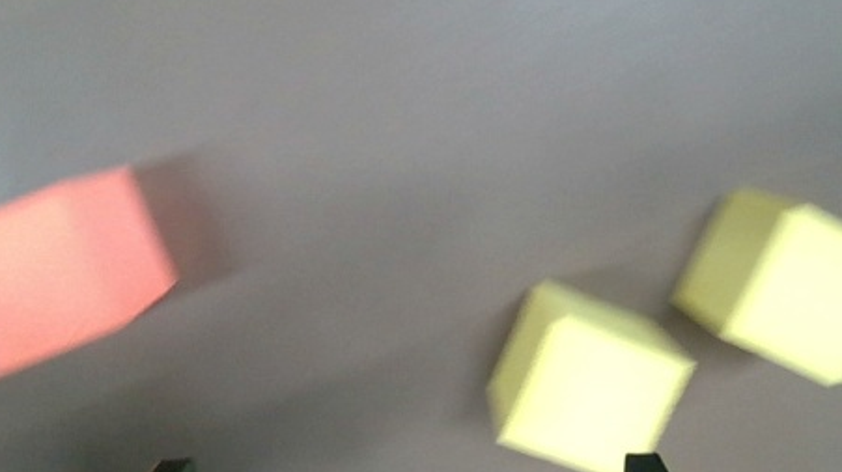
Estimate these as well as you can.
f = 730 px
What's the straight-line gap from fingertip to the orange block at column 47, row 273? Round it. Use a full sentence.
The orange block at column 47, row 273 is located 21 cm from the end effector's fingertips.
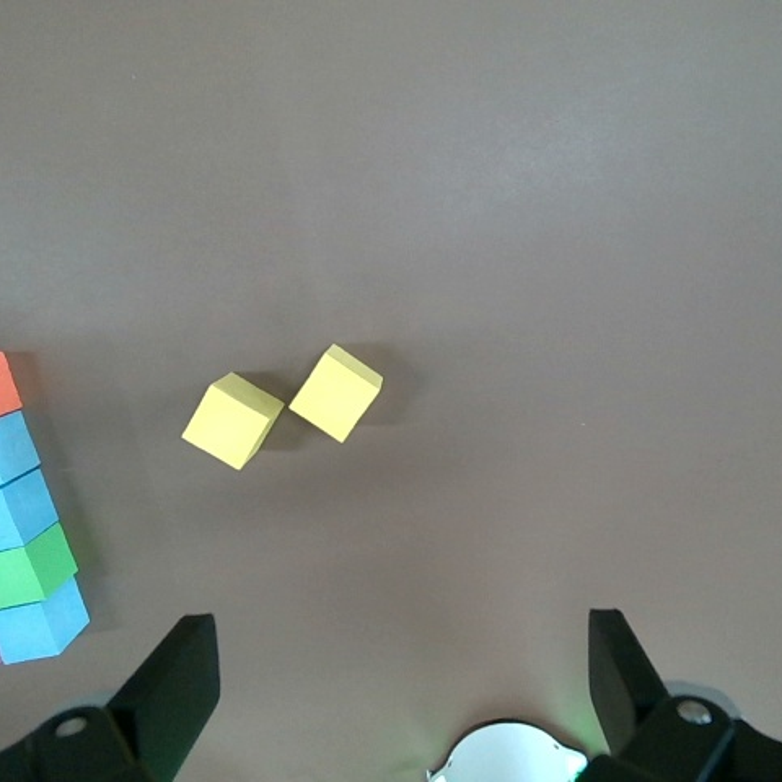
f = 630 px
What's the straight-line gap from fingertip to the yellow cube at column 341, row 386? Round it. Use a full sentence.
The yellow cube at column 341, row 386 is located 43 cm from the end effector's fingertips.
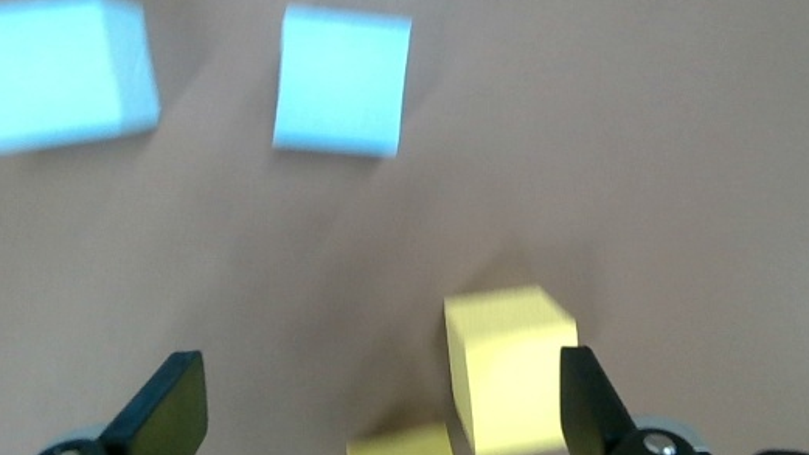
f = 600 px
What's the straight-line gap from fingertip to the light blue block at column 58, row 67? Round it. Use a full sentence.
The light blue block at column 58, row 67 is located 21 cm from the end effector's fingertips.
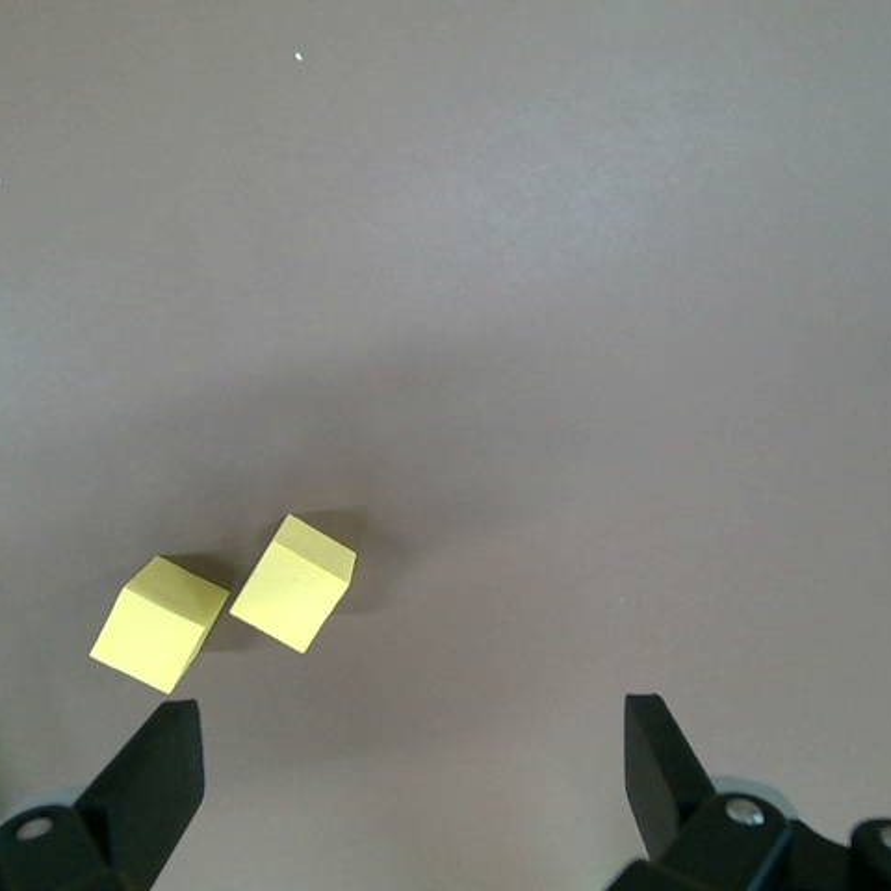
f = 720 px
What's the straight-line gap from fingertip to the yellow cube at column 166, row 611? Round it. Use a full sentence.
The yellow cube at column 166, row 611 is located 39 cm from the end effector's fingertips.
